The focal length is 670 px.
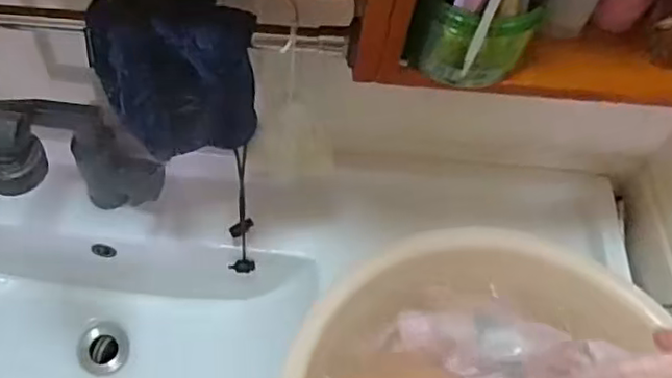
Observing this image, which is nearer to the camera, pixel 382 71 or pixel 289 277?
pixel 382 71

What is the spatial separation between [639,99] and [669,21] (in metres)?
0.059

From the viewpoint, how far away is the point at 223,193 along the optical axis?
2.355ft

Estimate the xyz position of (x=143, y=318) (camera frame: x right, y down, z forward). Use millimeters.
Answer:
(-235, 156, 801)

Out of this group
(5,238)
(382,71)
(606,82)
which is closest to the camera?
(382,71)

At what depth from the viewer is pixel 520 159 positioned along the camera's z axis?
815 mm

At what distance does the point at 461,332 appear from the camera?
624 millimetres

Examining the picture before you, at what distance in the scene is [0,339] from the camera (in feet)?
2.479

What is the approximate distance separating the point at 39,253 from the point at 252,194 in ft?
0.855

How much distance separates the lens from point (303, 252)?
751 millimetres

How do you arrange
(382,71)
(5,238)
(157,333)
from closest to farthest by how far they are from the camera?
(382,71), (5,238), (157,333)

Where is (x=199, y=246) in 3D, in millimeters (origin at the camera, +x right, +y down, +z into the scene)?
(-156, 64, 747)

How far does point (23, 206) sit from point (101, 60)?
31.3cm

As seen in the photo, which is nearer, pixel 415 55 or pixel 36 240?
pixel 415 55

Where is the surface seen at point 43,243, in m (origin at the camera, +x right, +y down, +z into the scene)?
(-0.337, 0.063, 0.738)

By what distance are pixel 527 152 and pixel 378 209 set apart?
0.185 metres

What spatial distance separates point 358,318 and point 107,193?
310 mm

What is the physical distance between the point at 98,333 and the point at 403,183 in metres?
0.405

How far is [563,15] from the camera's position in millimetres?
498

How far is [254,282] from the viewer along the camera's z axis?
2.518 ft

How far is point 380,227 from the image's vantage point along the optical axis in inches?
31.18

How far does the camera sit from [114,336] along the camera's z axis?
2.645ft

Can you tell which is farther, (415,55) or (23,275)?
(23,275)
